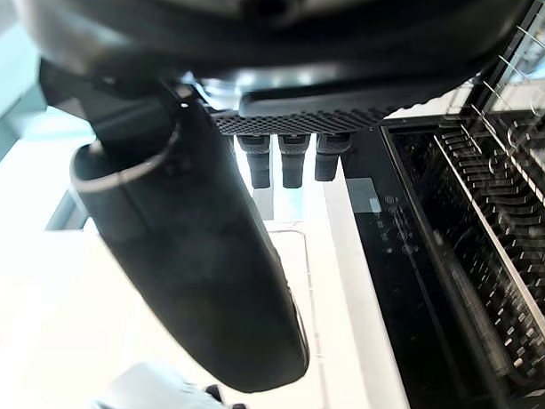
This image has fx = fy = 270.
Camera distance of the spot at pixel x=500, y=204 (m)? Leave out the unit. -> 0.458
Camera distance of the spot at pixel x=251, y=345 (m)? Leave out the unit. -> 0.079
Camera distance of the spot at pixel x=201, y=247 (m)? Leave out the unit. -> 0.063
Camera distance of the spot at pixel x=97, y=7 (m)? Leave out the unit. -> 0.039
